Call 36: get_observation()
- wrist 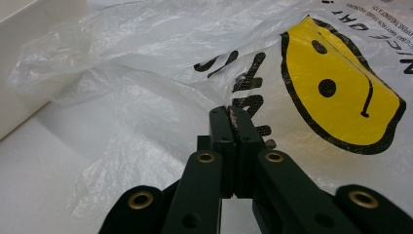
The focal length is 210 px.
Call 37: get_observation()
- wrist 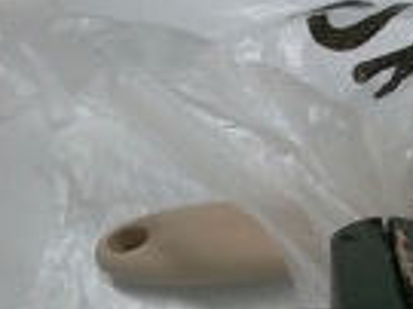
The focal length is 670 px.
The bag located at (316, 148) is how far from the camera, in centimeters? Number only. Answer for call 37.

14.7

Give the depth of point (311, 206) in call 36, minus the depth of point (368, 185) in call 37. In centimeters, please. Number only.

-8.2

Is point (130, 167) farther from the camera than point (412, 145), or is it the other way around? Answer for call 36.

point (130, 167)

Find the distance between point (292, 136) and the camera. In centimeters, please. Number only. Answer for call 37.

15.2

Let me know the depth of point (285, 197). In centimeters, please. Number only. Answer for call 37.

14.5

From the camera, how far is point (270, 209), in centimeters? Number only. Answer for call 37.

14.8

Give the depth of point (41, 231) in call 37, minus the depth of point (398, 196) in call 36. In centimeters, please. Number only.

9.9

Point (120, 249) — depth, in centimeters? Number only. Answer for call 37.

18.6

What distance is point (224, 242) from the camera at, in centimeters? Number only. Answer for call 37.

16.9

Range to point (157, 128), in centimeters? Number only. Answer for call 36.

19.4

